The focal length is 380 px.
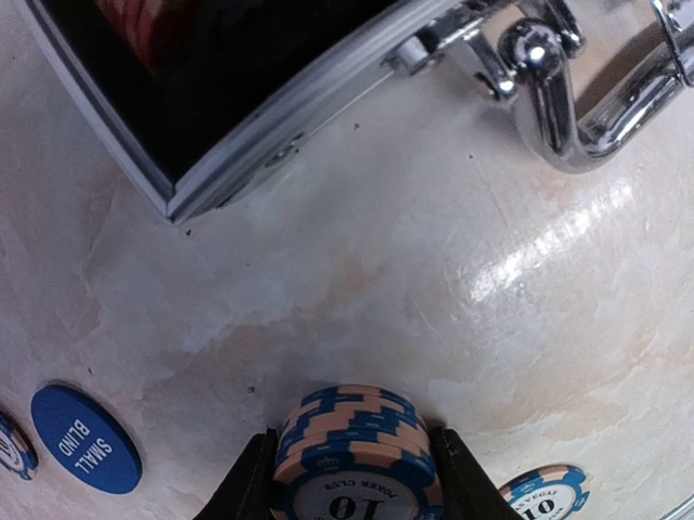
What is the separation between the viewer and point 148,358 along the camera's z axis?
0.303 ft

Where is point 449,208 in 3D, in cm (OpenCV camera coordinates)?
(2.1, -1.1, 7.8)

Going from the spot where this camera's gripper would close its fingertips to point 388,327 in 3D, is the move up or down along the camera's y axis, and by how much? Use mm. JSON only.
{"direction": "up", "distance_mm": 36}

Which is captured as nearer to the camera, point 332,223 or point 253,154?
point 253,154

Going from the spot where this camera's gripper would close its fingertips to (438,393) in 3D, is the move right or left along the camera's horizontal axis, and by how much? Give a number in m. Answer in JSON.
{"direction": "right", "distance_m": 0.021}

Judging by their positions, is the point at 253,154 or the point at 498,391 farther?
the point at 498,391

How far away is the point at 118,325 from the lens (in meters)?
0.090

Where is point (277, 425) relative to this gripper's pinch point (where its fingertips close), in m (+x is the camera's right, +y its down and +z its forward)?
(-0.020, -0.007, 0.001)

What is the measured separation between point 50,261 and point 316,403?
0.276 feet

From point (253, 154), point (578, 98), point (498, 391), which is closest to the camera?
point (253, 154)

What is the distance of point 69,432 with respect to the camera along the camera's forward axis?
0.329 ft

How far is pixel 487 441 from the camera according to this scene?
0.094 meters

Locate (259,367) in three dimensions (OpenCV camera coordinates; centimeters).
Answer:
(-2.2, 2.6, 9.1)

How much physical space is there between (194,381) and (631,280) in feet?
0.386

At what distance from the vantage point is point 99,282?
0.087 m

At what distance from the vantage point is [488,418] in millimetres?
92

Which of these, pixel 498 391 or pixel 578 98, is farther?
pixel 498 391

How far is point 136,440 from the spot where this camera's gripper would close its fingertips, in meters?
0.071

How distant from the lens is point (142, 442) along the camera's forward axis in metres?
0.102

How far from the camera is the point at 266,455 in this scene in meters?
0.078

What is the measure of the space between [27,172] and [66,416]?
0.080m

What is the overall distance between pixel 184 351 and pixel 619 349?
11.7 centimetres

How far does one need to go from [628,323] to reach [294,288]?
3.46 inches

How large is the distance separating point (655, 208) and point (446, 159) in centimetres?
5.8

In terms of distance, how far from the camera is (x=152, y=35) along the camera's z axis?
3.4 centimetres

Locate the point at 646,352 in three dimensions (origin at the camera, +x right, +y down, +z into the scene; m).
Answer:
(0.087, 0.027, 0.085)

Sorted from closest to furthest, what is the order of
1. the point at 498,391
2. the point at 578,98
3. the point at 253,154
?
the point at 253,154 < the point at 578,98 < the point at 498,391
